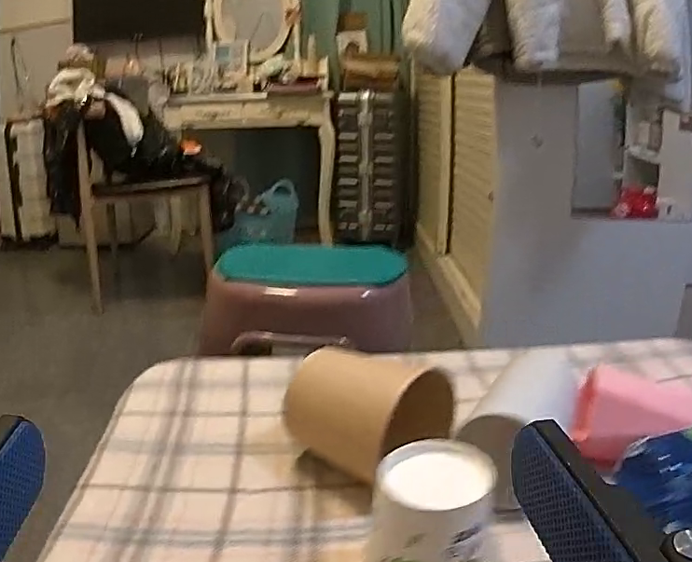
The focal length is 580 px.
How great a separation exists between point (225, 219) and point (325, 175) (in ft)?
2.151

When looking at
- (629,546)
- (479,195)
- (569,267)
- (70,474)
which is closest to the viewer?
(629,546)

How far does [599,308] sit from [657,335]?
0.795 ft

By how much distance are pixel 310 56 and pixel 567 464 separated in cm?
269.0

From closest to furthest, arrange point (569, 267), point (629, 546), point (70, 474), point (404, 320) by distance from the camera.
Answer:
point (629, 546) < point (404, 320) < point (70, 474) < point (569, 267)

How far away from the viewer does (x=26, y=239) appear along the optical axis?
2530 mm

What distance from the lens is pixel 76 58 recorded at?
7.765 ft

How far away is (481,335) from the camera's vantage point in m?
1.444

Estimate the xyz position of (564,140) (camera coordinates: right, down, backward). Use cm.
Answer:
(52.4, -32.4, -126.3)

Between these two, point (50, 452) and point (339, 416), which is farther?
point (50, 452)

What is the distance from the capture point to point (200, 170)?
5.993ft

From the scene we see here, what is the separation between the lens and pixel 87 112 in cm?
162.3

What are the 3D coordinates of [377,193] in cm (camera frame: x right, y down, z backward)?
(13.6, -37.3, -244.4)

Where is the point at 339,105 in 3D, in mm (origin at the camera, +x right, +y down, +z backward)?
(-20, -732, -2333)

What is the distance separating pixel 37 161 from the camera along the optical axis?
238.6 centimetres

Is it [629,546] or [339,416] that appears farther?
[339,416]

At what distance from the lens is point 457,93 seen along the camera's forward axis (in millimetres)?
1928

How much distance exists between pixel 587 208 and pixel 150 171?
1341 mm

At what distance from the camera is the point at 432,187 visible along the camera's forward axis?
2.296 metres

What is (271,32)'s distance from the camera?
2523 millimetres

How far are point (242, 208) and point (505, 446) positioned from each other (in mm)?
1807

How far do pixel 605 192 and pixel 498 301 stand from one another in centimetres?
40.7

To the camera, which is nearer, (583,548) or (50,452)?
(583,548)
